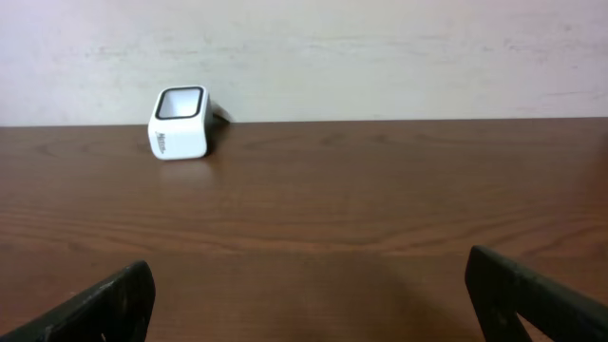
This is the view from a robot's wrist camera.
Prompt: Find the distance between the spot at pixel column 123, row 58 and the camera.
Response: About 55.0 cm.

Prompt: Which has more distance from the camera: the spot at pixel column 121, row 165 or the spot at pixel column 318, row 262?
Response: The spot at pixel column 121, row 165.

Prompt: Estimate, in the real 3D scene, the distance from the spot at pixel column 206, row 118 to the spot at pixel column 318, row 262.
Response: About 30.6 cm.

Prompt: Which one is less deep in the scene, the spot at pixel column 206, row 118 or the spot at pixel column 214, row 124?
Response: The spot at pixel column 206, row 118.

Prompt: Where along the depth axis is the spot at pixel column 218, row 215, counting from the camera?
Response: About 36.9 cm.

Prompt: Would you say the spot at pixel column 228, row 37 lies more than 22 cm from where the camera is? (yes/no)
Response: Yes.

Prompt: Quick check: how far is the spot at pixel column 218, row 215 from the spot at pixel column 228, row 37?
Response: About 31.8 cm.

